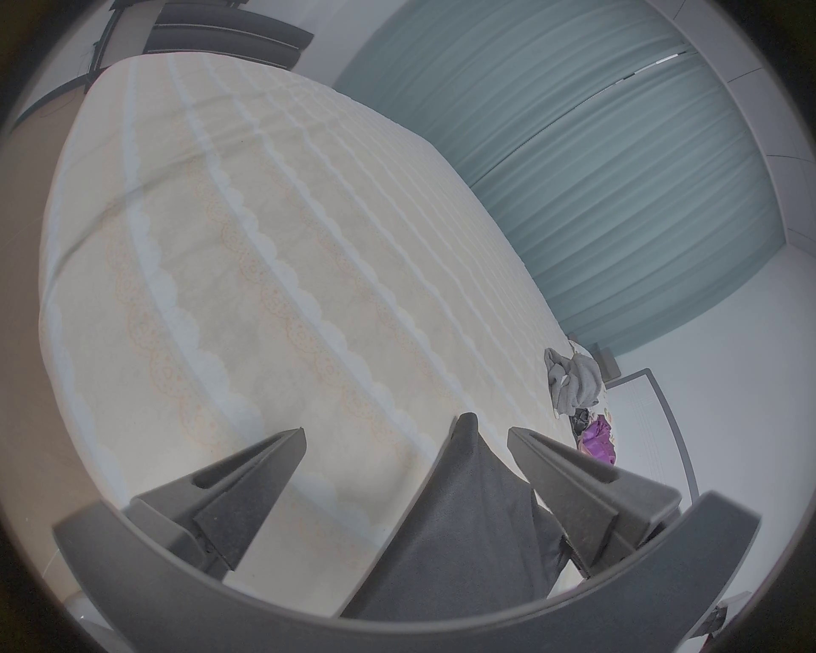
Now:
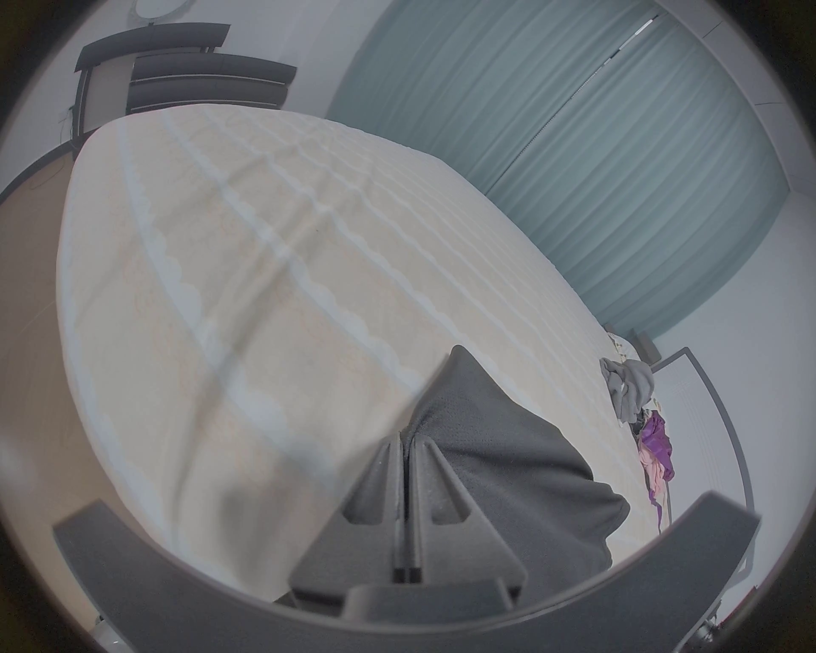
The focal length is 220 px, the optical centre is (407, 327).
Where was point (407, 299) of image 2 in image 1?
[296, 199]
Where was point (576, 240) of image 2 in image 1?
[553, 245]
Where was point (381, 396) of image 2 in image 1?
[224, 243]
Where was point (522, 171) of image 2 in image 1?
[512, 168]
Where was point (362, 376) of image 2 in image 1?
[217, 227]
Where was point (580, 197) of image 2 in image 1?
[564, 204]
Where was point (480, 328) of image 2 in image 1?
[372, 245]
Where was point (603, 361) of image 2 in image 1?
[549, 351]
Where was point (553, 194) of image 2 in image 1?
[538, 196]
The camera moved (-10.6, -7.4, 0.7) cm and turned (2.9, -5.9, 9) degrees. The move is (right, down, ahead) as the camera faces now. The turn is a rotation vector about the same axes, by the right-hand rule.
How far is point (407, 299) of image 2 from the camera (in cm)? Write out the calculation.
Match in image 1: (296, 199)
Lens distortion: too large to triangulate
Depth ≈ 19.3 cm
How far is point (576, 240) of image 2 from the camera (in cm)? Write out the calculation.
Match in image 1: (553, 245)
Lens distortion: too large to triangulate
Depth ≈ 119.2 cm
